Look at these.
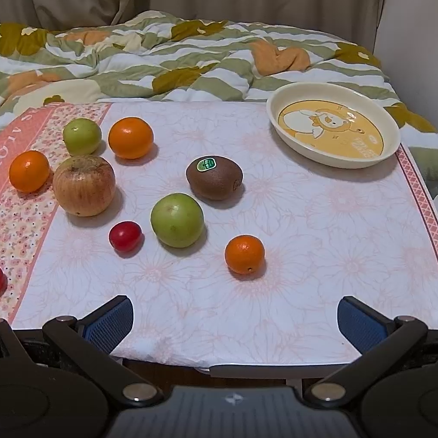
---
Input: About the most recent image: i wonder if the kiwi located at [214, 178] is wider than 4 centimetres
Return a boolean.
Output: True
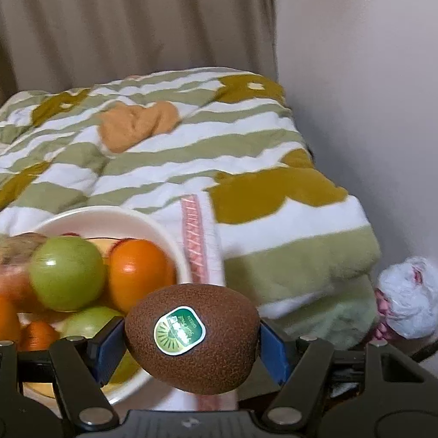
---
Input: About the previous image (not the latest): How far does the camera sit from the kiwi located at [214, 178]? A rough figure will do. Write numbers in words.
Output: Thirty-four centimetres.
